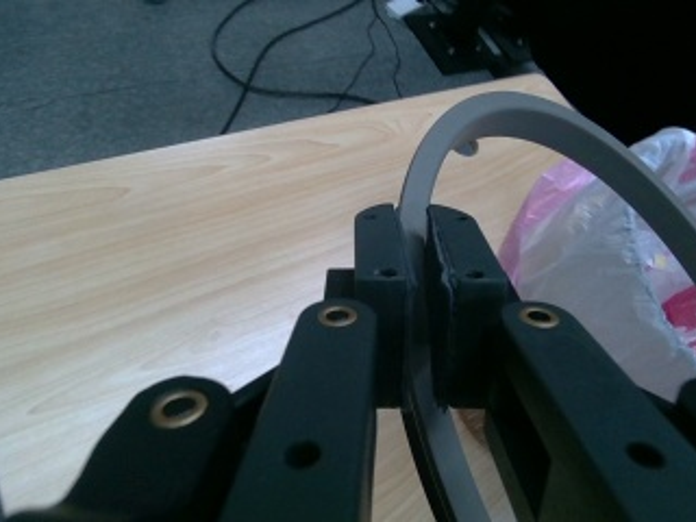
How much farther from the viewer is the point at [294, 312] than the point at [451, 455]? The extra depth of the point at [294, 312] over the point at [451, 455] is 14.0 inches.
Which one is less deep in the scene, the point at [560, 222] or the point at [194, 264]? In this photo, of the point at [560, 222] and the point at [194, 264], the one closer to the camera is the point at [560, 222].
How far away from the viewer does the point at [338, 83] sit? The camera sees the point at [338, 83] at a depth of 60.5 inches.
Say how far the point at [568, 185] is from the point at [338, 83]. Measured in 3D, the distance from the point at [568, 185] to the point at [338, 83] is 53.3 inches.
Of the two, the point at [366, 51] and the point at [568, 185], which one is farther back? Of the point at [366, 51] and the point at [568, 185], the one with the larger depth is the point at [366, 51].
Estimate how far the point at [294, 312] lies from the point at [194, 264] in the physical scene. distance from the point at [194, 264] to the point at [294, 312] is roughly 3.9 inches
